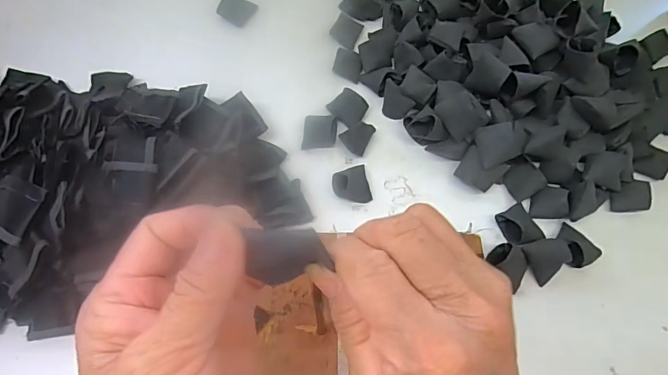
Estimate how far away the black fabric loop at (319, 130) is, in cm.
44.2
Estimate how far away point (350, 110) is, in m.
0.45
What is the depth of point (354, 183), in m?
0.41
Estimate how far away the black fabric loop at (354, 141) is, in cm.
43.8
